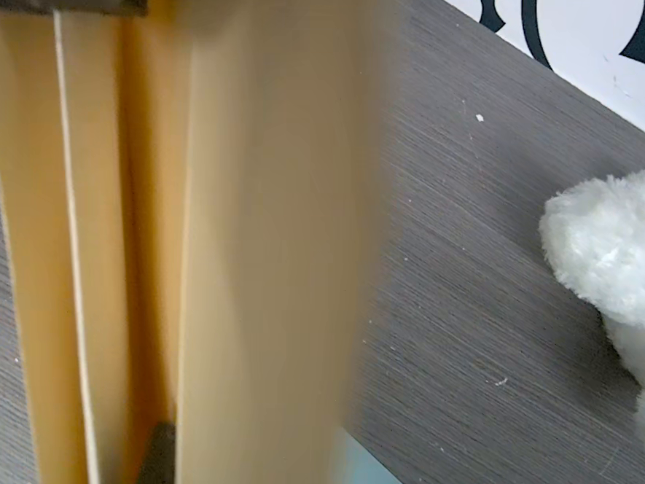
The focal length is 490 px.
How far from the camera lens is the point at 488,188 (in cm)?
46.3

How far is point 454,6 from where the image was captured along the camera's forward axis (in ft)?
1.78

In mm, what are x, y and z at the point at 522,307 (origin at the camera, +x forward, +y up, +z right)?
(440, -43, 144)

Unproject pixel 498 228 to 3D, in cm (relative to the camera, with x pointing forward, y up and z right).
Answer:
(45.3, 1.4, 13.5)

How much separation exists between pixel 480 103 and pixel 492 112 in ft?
0.04

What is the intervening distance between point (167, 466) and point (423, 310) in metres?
0.33

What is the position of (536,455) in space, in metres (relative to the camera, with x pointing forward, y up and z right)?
(0.407, -0.131, 0.136)

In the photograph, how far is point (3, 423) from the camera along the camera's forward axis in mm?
247

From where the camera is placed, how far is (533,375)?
0.42 m

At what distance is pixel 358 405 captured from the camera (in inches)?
13.84

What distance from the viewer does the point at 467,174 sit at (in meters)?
0.46

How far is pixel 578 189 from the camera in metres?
0.39

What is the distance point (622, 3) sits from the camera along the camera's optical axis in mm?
515

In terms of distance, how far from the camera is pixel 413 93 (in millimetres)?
459
